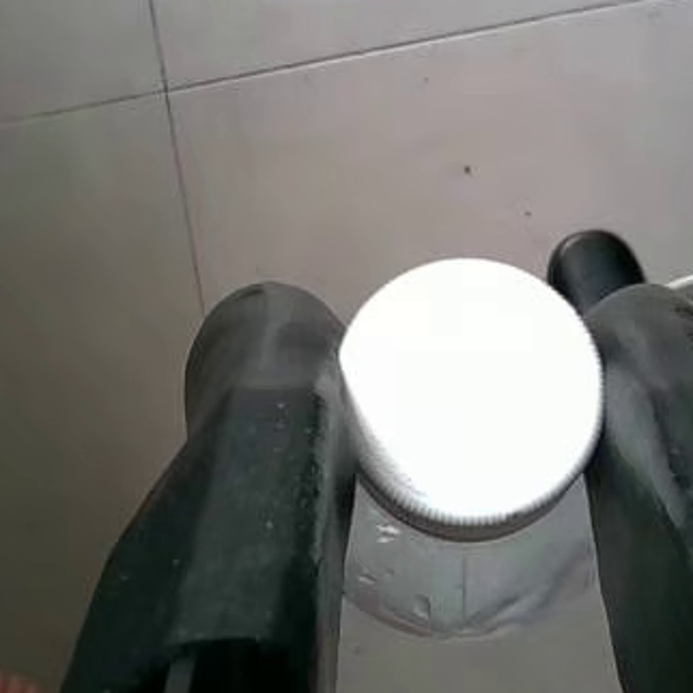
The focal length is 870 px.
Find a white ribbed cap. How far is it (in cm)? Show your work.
Location: (468, 360)
Opposite edges: (448, 262), (505, 529)
Size in pixels = sqrt((505 - 448)^2 + (529 - 262)^2) = 273 px
Actual size ≈ 2.9 cm
Depth = focal length * actual size / size in pixels = 870 * 2.9 / 273 = 9.2 cm
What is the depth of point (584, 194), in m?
0.64
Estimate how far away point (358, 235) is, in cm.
66.7
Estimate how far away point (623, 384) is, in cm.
8.2
